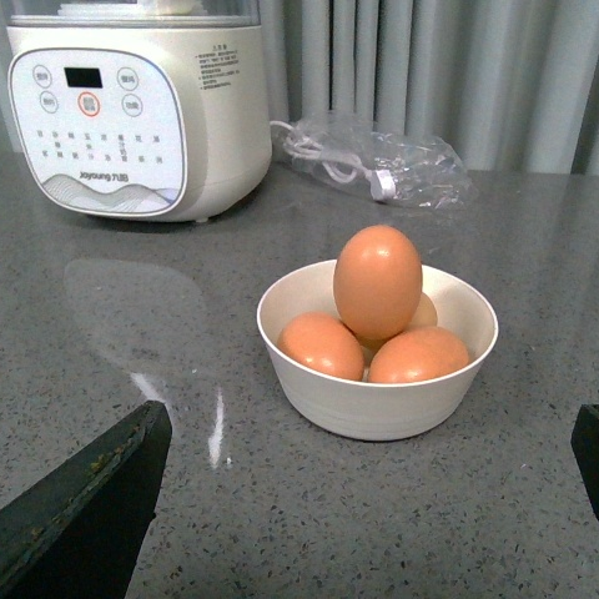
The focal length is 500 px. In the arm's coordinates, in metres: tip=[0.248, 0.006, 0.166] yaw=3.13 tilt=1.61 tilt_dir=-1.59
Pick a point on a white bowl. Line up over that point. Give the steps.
White bowl: at (378, 404)
Going straight down, the gripper lands: below the image
Gap right in the image: about 0.014 m
Gap up in the image: about 0.091 m
Image right, in the arm's axes = (cos(yaw), sin(yaw)) = (cos(3.13), sin(3.13)) = (-1.000, 0.012)
Image up, in the arm's axes = (-sin(yaw), cos(yaw)) = (-0.012, -1.000)
Move = gap right * image right + gap up * image up = 0.014 * (-1.000, 0.012) + 0.091 * (-0.012, -1.000) = (-0.015, -0.091) m
Goal = tip + move = (0.248, 0.006) + (-0.015, -0.091) = (0.233, -0.085) m
Length of the move = sqrt((-0.015)^2 + (-0.091)^2) = 0.092 m
Lined up before moving (within 0.02 m)? 0.092 >= 0.02, so no
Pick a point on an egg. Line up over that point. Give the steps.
Egg: at (378, 281)
Going straight down, the gripper lands: below the image
Gap right in the image: about 0.017 m
Gap up in the image: about 0.129 m
Image right, in the arm's axes = (cos(yaw), sin(yaw)) = (cos(3.13), sin(3.13)) = (-1.000, 0.012)
Image up, in the arm's axes = (-sin(yaw), cos(yaw)) = (-0.012, -1.000)
Move = gap right * image right + gap up * image up = 0.017 * (-1.000, 0.012) + 0.129 * (-0.012, -1.000) = (-0.019, -0.129) m
Goal = tip + move = (0.248, 0.006) + (-0.019, -0.129) = (0.229, -0.123) m
Length of the move = sqrt((-0.019)^2 + (-0.129)^2) = 0.130 m
Lined up before moving (within 0.02 m)? 0.130 >= 0.02, so no
